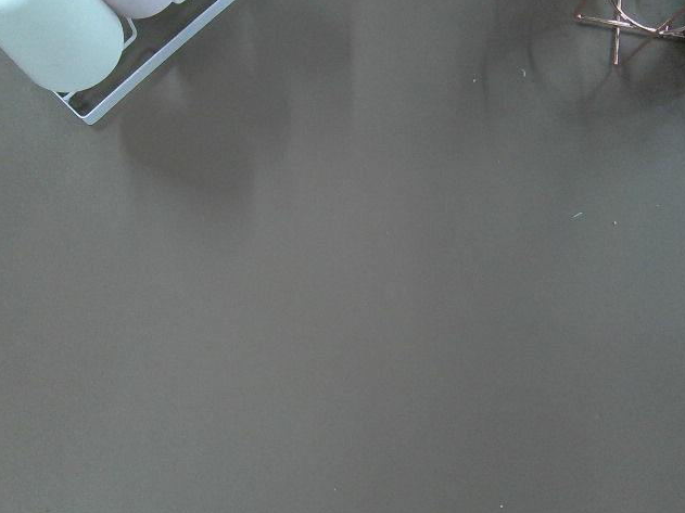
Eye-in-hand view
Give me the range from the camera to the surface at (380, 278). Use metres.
About 0.398 metres.

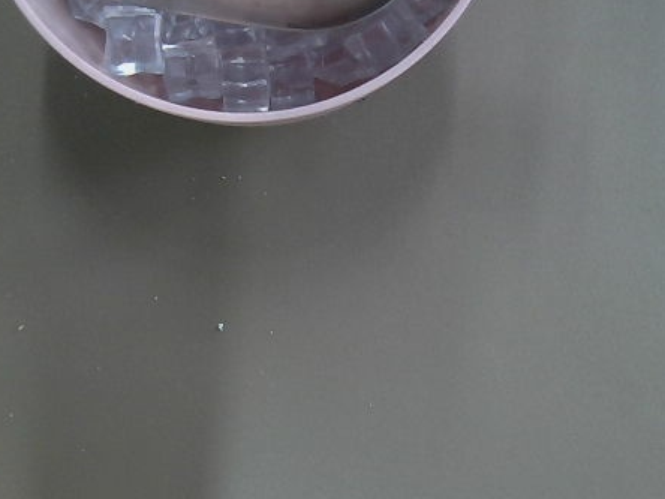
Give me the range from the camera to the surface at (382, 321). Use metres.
About 0.343 metres.

